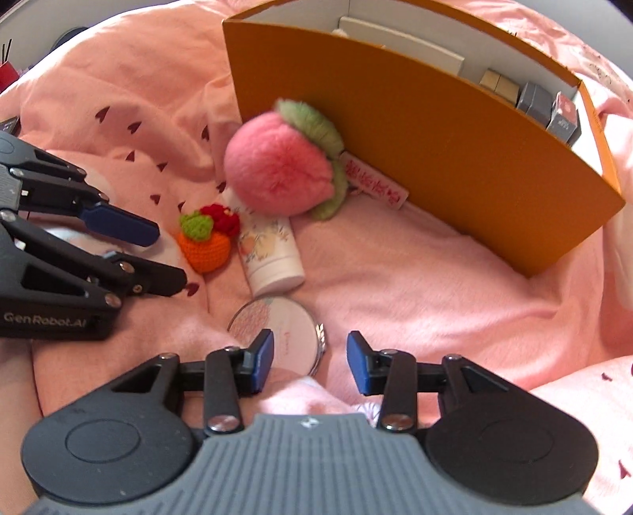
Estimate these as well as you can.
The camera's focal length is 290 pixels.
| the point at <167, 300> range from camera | 14.5 centimetres |
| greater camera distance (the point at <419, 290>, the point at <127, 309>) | The point at <419, 290> |
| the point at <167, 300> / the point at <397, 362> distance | 11.9 centimetres |
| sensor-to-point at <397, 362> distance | 8.9 centimetres |
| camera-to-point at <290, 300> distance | 20.6 centimetres |
